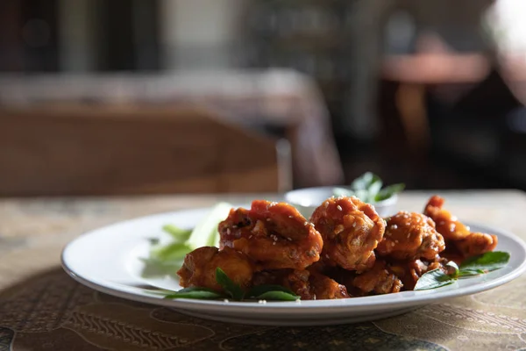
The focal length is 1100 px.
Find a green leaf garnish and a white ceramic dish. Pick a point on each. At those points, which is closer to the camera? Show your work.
Green leaf garnish: at (464, 269), depth ≈ 58.4 cm
White ceramic dish: at (323, 194), depth ≈ 77.6 cm
Comparison: 58.4 < 77.6
Closer: green leaf garnish
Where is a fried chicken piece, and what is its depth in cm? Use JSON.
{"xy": [272, 235], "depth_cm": 54.6}
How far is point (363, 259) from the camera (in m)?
0.544
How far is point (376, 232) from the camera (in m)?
0.544
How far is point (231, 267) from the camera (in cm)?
53.9
